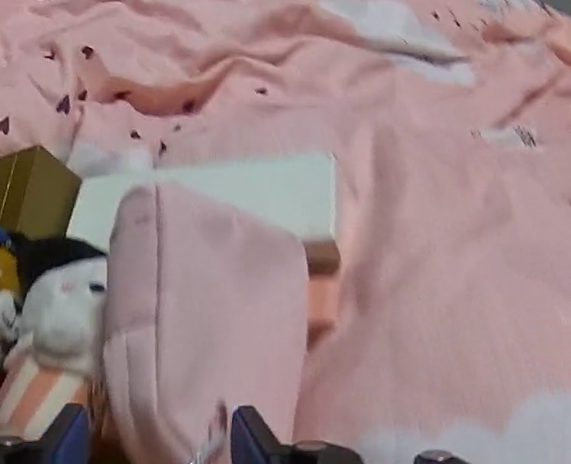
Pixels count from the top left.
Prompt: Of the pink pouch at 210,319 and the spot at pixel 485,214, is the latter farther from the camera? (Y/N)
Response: Y

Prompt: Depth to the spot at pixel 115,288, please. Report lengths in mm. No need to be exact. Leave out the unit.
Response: 207

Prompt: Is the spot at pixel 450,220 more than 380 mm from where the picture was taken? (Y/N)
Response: N

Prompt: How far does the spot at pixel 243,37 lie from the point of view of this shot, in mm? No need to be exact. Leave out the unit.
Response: 514

